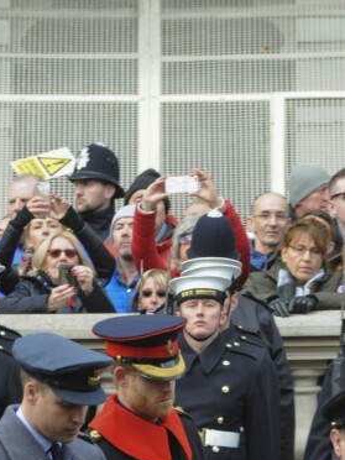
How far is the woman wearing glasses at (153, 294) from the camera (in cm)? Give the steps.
Opposite edges: (150, 269), (150, 313)
Physical size: about 21.6 cm
Size in pixels = 313 - 269 = 44 px
Focal length: about 4230 px
Distance = focal length * physical size / size in pixels = 4230 * 21.6 / 44 = 2076.5 cm
